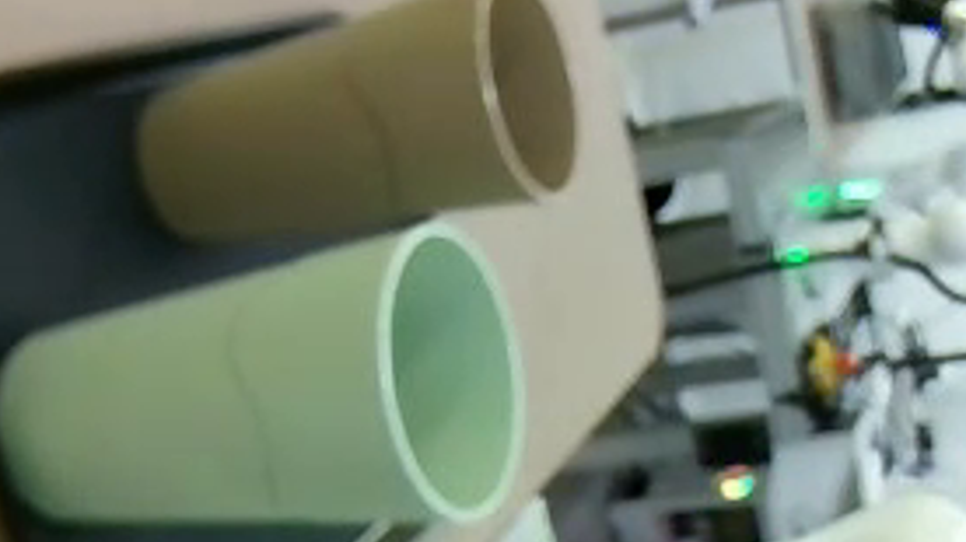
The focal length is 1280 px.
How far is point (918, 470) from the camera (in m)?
2.70
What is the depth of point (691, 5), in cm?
265.0
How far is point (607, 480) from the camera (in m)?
3.18
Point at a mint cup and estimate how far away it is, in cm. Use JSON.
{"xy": [337, 386], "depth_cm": 33.0}
